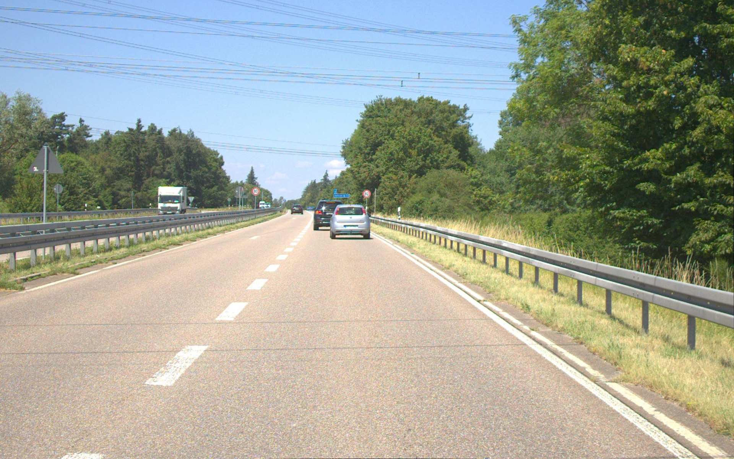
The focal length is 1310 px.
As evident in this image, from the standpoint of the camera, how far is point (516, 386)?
1093 centimetres

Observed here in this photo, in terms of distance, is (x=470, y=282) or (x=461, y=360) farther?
(x=470, y=282)

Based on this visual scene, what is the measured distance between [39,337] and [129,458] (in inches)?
277

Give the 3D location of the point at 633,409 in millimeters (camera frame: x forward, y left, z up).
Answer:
(9691, -1988, -1354)

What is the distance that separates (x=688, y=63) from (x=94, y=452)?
64.1 feet

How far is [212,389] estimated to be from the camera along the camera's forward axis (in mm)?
10653

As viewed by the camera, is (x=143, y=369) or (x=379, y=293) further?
(x=379, y=293)

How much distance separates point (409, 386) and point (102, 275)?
1659 centimetres

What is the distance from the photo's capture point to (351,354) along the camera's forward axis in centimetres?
1314

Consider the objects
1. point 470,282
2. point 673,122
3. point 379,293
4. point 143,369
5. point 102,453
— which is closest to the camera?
point 102,453

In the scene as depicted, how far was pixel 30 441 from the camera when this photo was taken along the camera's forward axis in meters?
8.39

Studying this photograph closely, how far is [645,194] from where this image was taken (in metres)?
27.4

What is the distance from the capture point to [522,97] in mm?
37064

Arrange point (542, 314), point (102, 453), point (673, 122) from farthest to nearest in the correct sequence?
point (673, 122) → point (542, 314) → point (102, 453)

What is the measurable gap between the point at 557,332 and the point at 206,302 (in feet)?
20.6

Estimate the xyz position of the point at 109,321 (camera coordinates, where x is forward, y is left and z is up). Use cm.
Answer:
(1647, 320, -121)

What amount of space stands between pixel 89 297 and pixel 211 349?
7.31 metres

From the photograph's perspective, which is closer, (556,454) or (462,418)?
(556,454)

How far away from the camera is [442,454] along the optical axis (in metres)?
7.99

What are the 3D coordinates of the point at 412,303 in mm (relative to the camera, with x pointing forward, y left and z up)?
(19424, -710, -1159)

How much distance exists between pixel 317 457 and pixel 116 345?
21.2 feet

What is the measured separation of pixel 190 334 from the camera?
1506 centimetres

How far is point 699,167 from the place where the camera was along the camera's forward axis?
25299 mm
